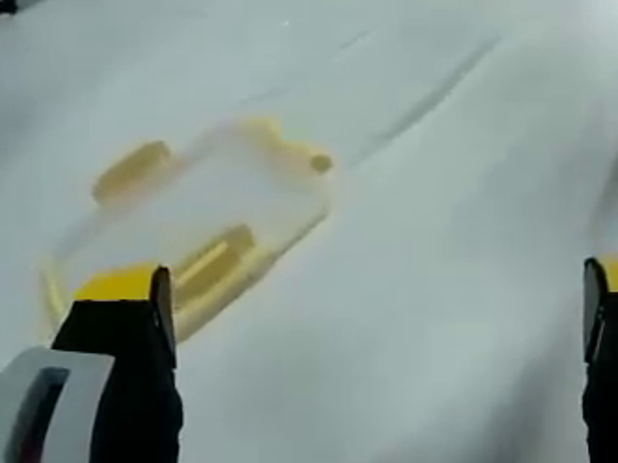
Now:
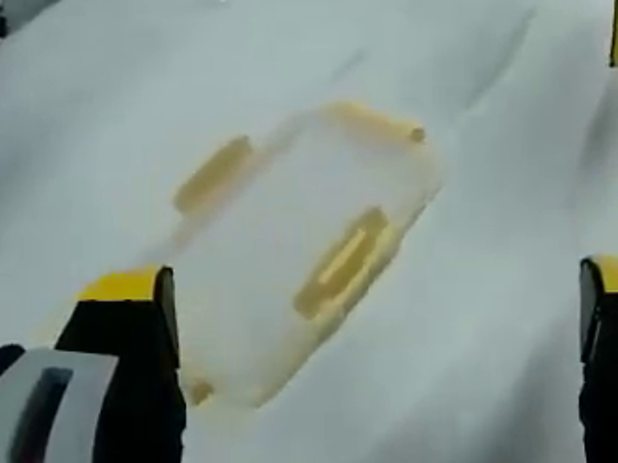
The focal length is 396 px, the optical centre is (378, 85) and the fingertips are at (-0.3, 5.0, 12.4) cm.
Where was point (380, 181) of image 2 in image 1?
[274, 201]
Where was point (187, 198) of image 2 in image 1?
[104, 188]
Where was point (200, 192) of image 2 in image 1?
[117, 184]
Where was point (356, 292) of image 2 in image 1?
[219, 300]
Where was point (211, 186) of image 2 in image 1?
[128, 181]
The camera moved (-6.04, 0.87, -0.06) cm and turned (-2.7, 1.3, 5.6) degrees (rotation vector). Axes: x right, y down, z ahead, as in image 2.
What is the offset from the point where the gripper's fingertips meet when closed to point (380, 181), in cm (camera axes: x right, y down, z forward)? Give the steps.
Same point in image 1: (274, 201)
Lens distortion: small
Without the rotation = (274, 201) rotated by (2.7, -1.3, -5.6) degrees = (277, 192)
Parallax in x = 277 - 380 = -103 px
Pixels from centre = 277 - 378 = -101 px
Depth = (focal length * move right - pixels from centre * move ahead) / parallax = (396 * (-6.04) - (-101) * (-0.06)) / (-103) = (-2391.84 - 6.06) / (-103) = -2397.9 / (-103) = 23.3 cm
Right of the camera = (x - centre x) * depth / focal length = (380 - 378) * 23.3 / 396 = 0.1 cm
Down from the camera = (y - centre y) * depth / focal length = (181 - 85) * 23.3 / 396 = 5.6 cm
From the fingertips = (right, down, depth) - fingertips = (0.1, 5.6, 23.3) - (-0.3, 5.0, 12.4) = (0.4, 0.6, 10.9) cm
Between the fingers? no
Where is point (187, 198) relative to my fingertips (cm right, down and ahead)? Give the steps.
Same point in image 1: (104, 188)
Lens distortion: too large to triangulate
Estimated depth: about 19.4 cm
Right of the camera: about -10.6 cm
Down from the camera: about 6.2 cm
From the fingertips = (right, down, depth) - fingertips = (-10.6, 6.2, 19.4) - (-0.3, 5.0, 12.4) = (-10.3, 1.2, 7.0) cm
Between the fingers? no
